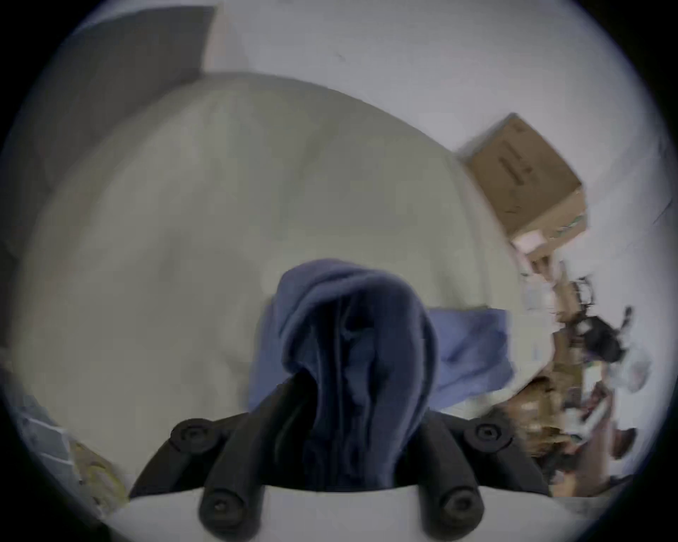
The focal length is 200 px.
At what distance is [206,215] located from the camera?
204 millimetres

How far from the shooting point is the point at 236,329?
0.564ft

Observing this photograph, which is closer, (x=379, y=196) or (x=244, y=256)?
(x=244, y=256)

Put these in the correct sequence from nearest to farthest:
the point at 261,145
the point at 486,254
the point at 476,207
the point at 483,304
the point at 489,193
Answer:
the point at 261,145, the point at 483,304, the point at 486,254, the point at 476,207, the point at 489,193

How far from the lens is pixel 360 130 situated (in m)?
0.488

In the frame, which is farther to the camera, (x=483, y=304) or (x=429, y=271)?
(x=483, y=304)

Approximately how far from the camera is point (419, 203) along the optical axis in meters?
0.416

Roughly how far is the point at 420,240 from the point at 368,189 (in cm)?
13.6

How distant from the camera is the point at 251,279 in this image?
198 mm

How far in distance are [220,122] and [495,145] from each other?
4.243ft

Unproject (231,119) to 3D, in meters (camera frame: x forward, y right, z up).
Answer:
(0.304, -0.229, 0.324)

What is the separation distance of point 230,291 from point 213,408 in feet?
0.383

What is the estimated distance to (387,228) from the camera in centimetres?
32.5

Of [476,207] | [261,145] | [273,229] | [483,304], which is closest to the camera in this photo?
[273,229]

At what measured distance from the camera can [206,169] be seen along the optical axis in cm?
23.0

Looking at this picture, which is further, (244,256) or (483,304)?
(483,304)

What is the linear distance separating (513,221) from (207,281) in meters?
1.101

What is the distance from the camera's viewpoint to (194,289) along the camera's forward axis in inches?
6.60

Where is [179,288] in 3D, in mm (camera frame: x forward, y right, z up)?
(161, -161, -16)

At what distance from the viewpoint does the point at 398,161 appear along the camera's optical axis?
1.571 ft

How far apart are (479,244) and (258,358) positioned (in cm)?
60.7

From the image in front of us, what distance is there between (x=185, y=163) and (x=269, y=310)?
0.866ft

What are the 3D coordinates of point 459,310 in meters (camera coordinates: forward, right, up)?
(0.322, 0.220, -0.070)
